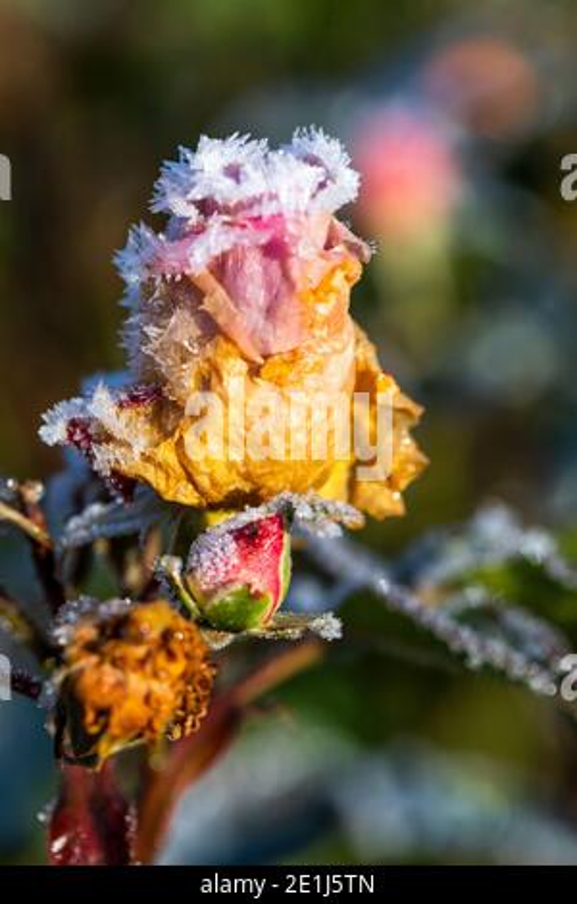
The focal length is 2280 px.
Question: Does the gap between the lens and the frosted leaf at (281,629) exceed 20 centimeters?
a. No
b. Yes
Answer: b

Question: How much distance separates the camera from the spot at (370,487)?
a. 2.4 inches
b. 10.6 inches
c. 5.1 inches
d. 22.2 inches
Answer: b

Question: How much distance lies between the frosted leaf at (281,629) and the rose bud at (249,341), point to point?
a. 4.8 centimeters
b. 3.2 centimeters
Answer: b

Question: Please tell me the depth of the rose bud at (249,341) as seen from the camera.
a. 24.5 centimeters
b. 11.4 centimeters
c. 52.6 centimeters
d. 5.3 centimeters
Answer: a

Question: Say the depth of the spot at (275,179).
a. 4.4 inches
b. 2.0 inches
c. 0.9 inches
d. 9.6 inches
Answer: d

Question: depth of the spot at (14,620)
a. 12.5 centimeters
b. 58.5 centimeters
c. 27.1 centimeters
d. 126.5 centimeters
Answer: c

